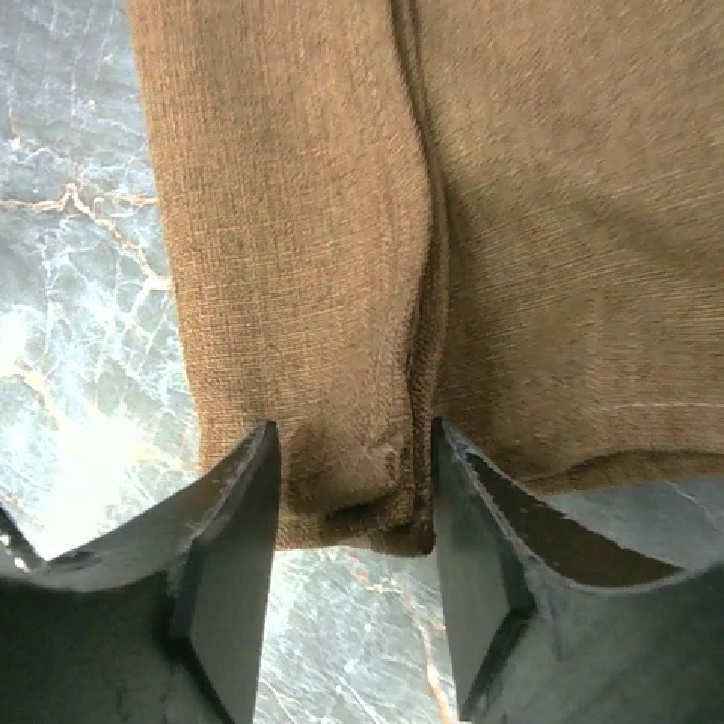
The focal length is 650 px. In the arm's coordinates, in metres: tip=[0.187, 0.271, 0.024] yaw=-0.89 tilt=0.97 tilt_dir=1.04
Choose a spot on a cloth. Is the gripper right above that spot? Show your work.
Cloth: at (527, 219)
Spot straight below the gripper: (354, 437)
Gap right in the picture ≈ 0.037 m
Gap up in the picture ≈ 0.049 m
Picture right, in the arm's axes = (cos(yaw), sin(yaw)) = (cos(-0.89), sin(-0.89)) = (0.629, -0.777)
Picture up, in the arm's axes = (-sin(yaw), cos(yaw)) = (0.777, 0.629)
Move = gap right × picture right + gap up × picture up = 0.037 × (0.629, -0.777) + 0.049 × (0.777, 0.629) = (0.061, 0.002) m
New position = tip + move = (0.187, 0.271) + (0.061, 0.002) = (0.248, 0.273) m
Length of the move = √(0.061² + 0.002²) = 0.061 m
Lined up (within 0.02 m)? 0.061 ≥ 0.02, so no
